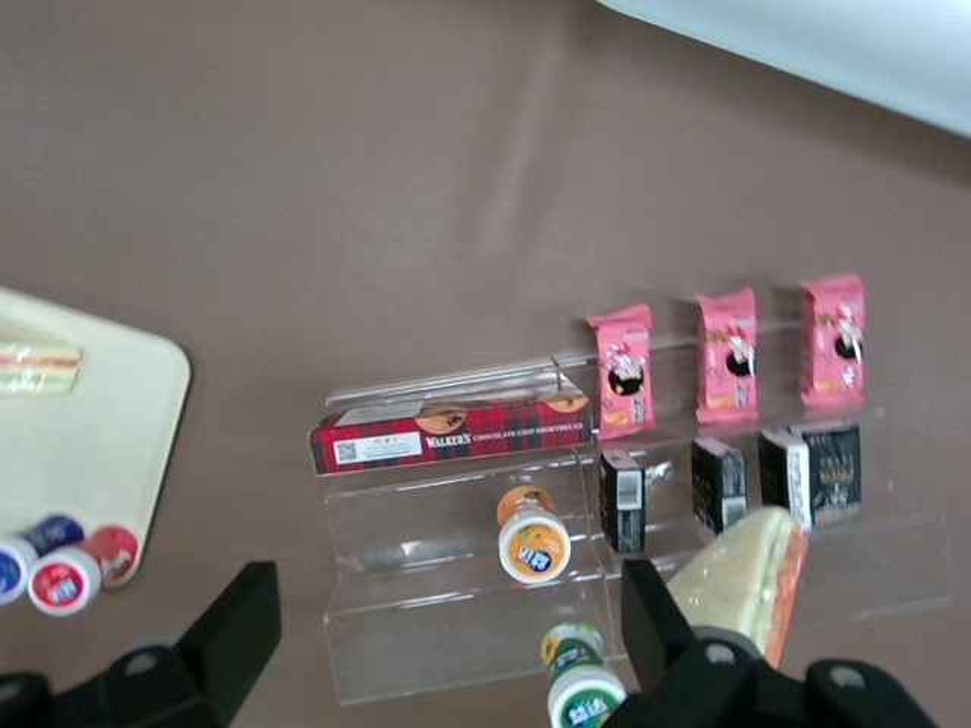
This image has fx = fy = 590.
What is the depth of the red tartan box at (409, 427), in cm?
49.7
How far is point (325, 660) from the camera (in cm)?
62.5
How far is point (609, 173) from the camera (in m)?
0.59
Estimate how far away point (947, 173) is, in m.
0.60
